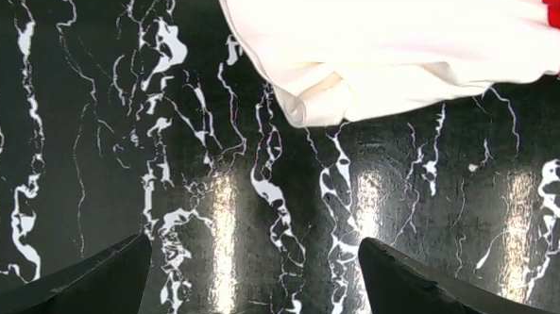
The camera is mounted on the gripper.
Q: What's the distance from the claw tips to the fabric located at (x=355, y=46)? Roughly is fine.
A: 18 centimeters
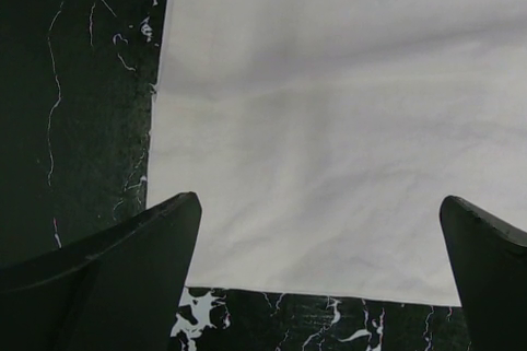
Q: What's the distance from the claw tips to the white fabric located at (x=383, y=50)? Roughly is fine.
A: 16 centimeters
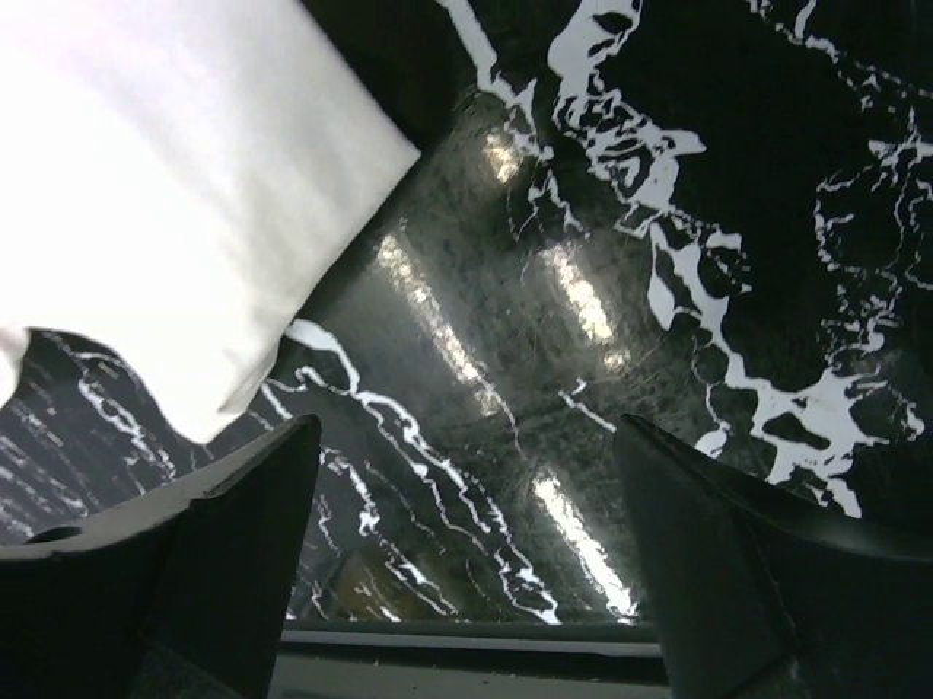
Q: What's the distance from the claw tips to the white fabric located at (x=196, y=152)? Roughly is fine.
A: 9 centimeters
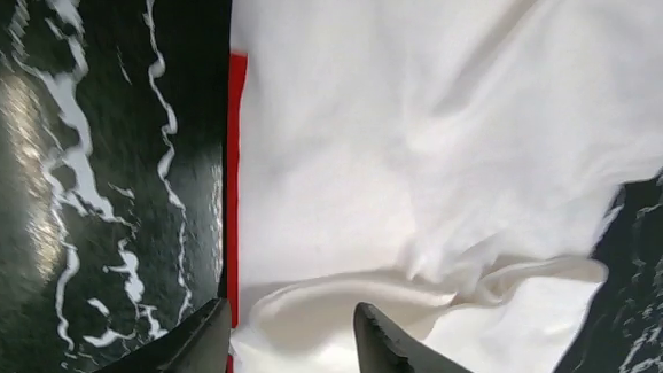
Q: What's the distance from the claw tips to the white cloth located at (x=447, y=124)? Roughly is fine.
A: 14 centimeters
